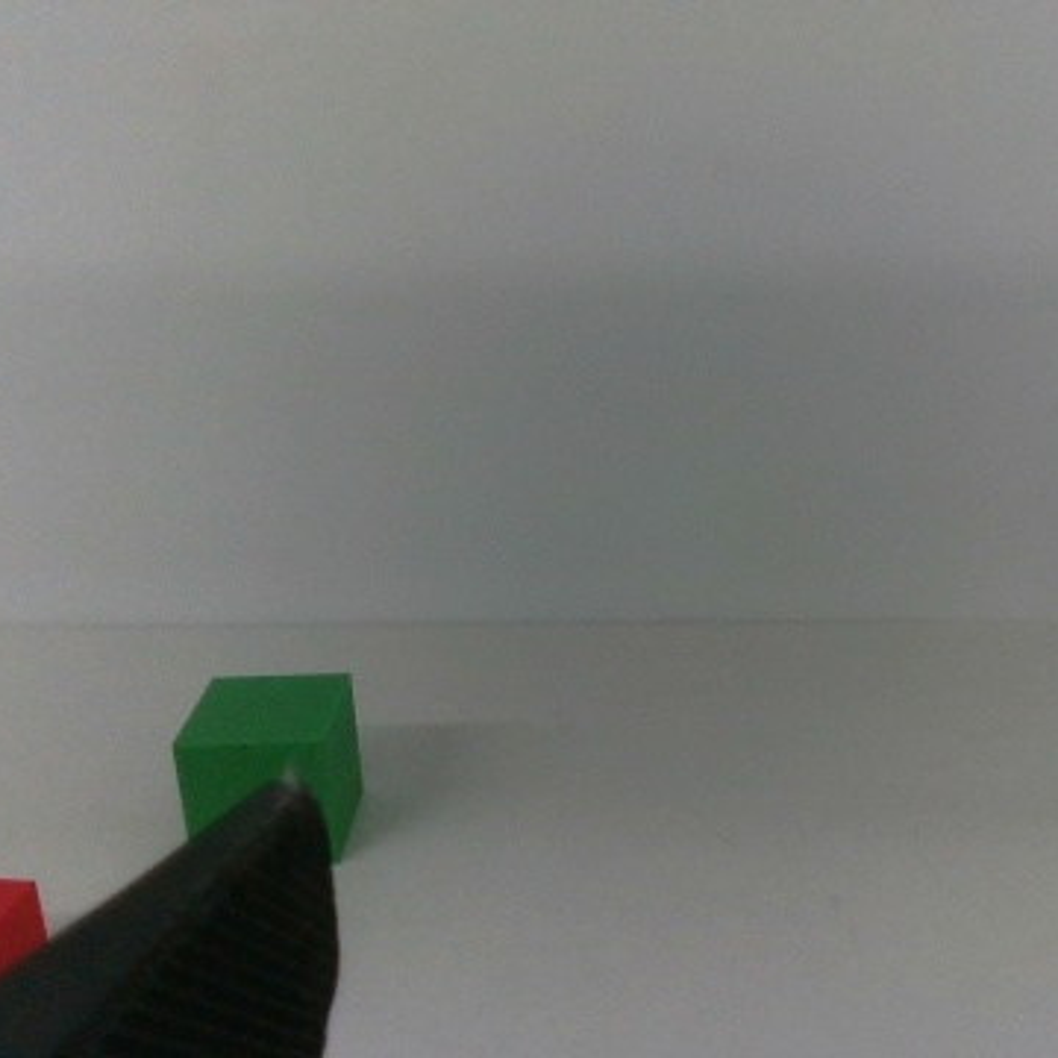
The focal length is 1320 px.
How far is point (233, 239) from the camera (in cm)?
60.2
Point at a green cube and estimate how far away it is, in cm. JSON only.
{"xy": [268, 759], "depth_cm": 45.2}
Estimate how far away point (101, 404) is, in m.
0.63
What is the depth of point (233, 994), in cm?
9.4
